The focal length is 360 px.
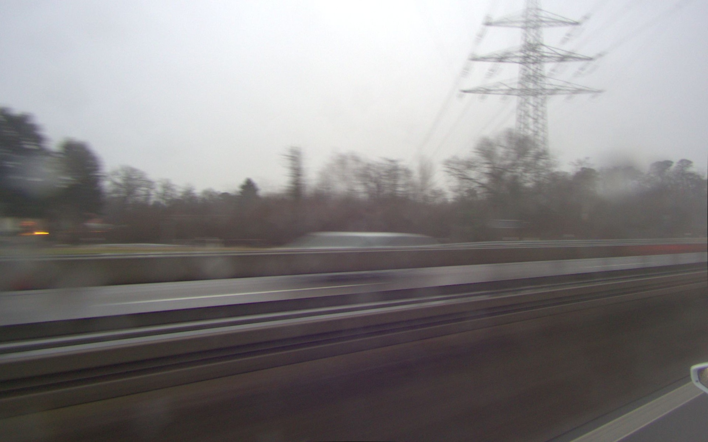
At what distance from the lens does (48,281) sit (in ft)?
7.27

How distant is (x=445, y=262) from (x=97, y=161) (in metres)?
87.8

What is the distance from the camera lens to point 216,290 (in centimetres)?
273

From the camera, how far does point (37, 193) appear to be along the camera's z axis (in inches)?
2239

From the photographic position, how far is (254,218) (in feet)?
162

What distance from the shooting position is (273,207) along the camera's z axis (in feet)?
157

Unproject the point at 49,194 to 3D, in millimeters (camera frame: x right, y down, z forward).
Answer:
(-48956, -4512, 57805)

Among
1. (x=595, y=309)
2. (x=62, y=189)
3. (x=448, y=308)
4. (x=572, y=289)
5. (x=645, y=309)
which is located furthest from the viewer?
(x=62, y=189)

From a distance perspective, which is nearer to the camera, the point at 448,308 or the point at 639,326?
the point at 448,308

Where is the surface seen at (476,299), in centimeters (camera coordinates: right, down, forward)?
(121, 74, 367)

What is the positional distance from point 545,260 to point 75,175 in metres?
84.7

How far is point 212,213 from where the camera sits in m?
53.2

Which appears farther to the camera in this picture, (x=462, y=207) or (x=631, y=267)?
(x=462, y=207)

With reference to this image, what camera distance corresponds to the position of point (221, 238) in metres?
49.4

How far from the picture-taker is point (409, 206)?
47.9m

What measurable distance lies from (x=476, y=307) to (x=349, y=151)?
62467mm

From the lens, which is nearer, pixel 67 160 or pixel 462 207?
pixel 462 207

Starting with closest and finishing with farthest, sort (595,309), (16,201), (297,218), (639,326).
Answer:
(639,326)
(595,309)
(297,218)
(16,201)

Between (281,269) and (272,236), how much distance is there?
45.2 m

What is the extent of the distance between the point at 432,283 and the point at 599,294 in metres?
2.54

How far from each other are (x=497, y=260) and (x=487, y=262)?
0.19 m

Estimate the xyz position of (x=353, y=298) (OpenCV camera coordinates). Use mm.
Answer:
(-38, 801, 4010)

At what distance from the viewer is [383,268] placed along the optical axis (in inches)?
137
